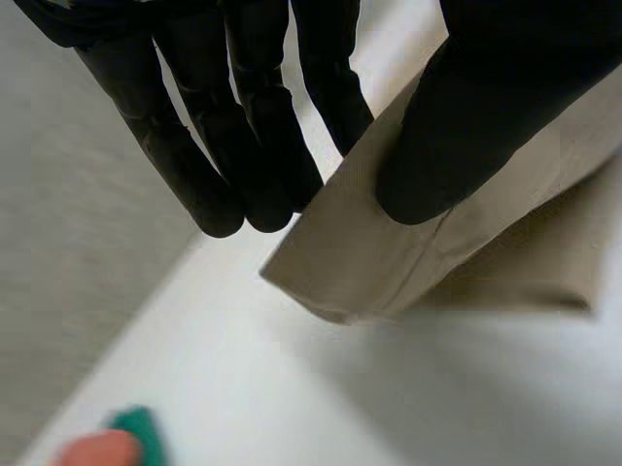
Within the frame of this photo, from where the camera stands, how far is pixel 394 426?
19.9cm

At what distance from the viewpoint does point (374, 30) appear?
0.667m

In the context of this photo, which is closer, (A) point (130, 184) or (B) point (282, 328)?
(B) point (282, 328)

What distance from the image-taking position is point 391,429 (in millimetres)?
199

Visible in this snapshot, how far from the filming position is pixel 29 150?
475 mm

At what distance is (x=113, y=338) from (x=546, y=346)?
568mm

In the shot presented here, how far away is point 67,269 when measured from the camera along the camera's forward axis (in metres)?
0.519

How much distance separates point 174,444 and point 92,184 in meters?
0.372

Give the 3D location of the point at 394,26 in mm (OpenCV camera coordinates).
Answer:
(132, -336, 607)

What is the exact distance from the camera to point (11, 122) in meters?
0.460

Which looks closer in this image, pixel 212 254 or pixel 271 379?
pixel 271 379

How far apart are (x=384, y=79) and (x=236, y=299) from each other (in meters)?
0.339

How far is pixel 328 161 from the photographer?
474 mm

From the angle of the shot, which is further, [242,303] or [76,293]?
[76,293]

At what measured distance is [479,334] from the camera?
0.659 ft

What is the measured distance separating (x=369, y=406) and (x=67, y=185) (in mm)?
487

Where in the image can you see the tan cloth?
(360, 262)

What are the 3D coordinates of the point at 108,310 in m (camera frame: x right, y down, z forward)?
(-0.299, 0.109, 0.556)
